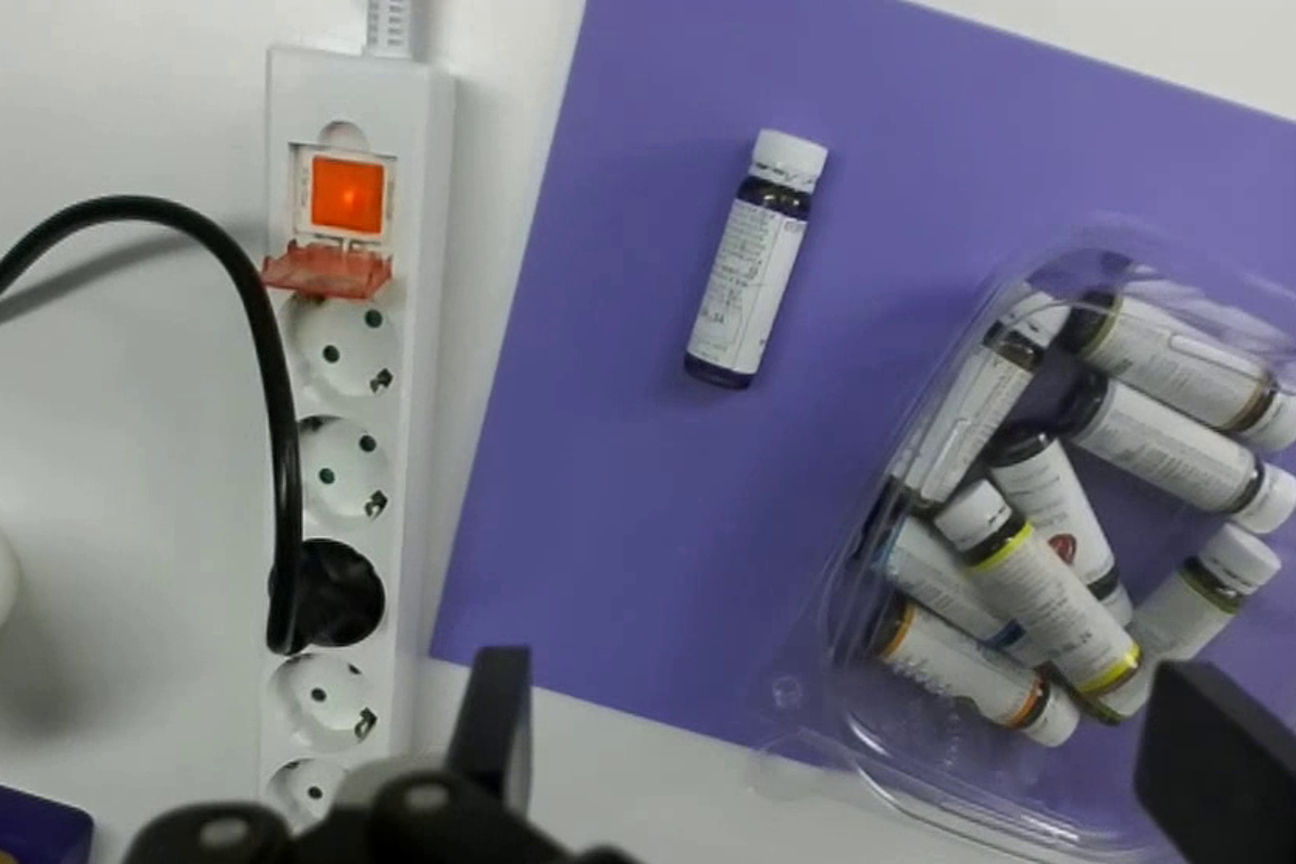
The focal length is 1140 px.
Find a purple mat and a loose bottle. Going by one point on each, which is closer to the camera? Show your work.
Purple mat: pixel (623, 513), depth ≈ 40.9 cm
Loose bottle: pixel (748, 257), depth ≈ 35.2 cm
Depths: 35.2 < 40.9
Answer: loose bottle
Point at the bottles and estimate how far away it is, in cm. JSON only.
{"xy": [1043, 606], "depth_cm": 37.3}
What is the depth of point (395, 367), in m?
0.370
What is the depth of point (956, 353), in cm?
37.8
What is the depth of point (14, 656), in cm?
44.7
